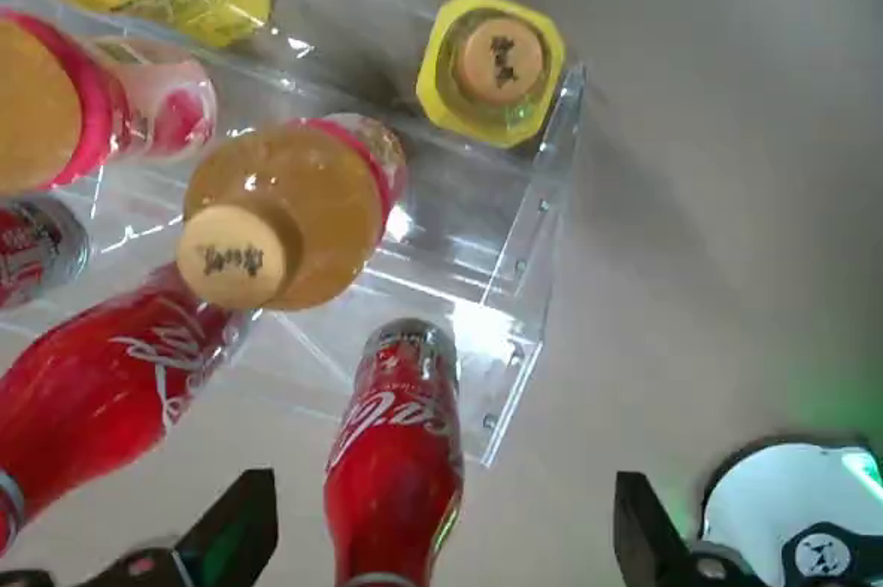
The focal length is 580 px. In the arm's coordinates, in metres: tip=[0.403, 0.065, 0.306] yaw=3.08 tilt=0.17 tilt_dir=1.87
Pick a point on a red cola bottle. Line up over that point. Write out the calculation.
Red cola bottle: at (393, 478)
Where the gripper would land: (451, 245)
Error right in the image ≈ -0.019 m
Error up in the image ≈ -0.020 m
Image right, in the arm's axes = (cos(yaw), sin(yaw)) = (cos(3.08), sin(3.08)) = (-0.998, 0.062)
Image up, in the arm's axes = (-sin(yaw), cos(yaw)) = (-0.062, -0.998)
Move = error right × image right + error up × image up = -0.019 × (-0.998, 0.062) + (-0.020) × (-0.062, -0.998) = (0.020, 0.019) m
Goal = tip + move = (0.403, 0.065) + (0.020, 0.019) = (0.423, 0.084) m
Distance to move = √(0.020² + 0.019²) = 0.028 m
Already lined up (within 0.02 m)? 0.028 ≥ 0.02, so no
